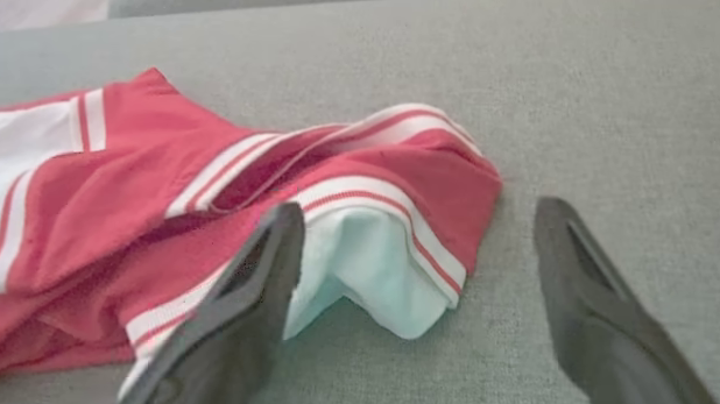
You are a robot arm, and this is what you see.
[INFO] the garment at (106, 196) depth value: 22.7 centimetres
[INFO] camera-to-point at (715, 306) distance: 20.6 centimetres
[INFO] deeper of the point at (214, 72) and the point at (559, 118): The point at (214, 72)
